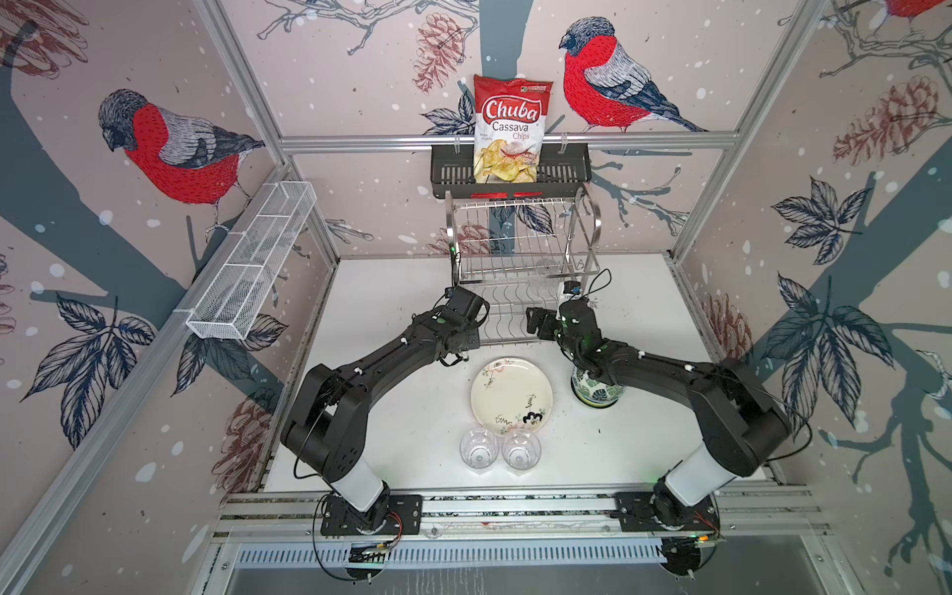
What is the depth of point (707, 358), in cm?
99.0
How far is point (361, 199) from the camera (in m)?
1.108
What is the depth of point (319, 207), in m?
1.124
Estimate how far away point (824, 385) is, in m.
0.727
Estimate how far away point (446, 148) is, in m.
0.941
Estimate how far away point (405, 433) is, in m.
0.858
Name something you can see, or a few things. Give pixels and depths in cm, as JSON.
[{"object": "Chuba cassava chips bag", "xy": [510, 116], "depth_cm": 84.1}]
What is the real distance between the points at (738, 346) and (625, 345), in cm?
52.6
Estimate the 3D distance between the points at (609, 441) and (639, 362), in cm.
33.8
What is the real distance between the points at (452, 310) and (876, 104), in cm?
81.7
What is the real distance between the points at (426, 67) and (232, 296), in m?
0.664
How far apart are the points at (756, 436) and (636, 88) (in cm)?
79.6
